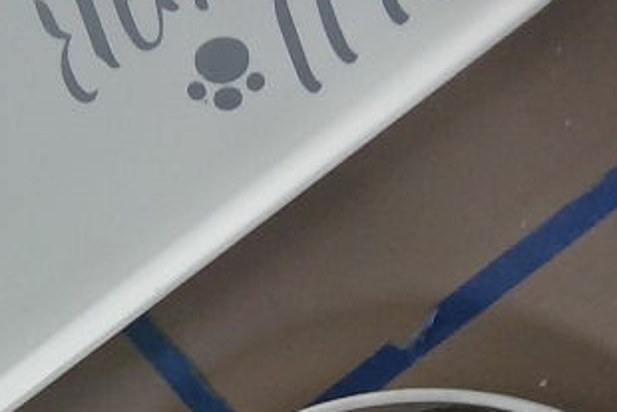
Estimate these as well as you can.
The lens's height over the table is 10 in.
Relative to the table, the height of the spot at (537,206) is 0 in.
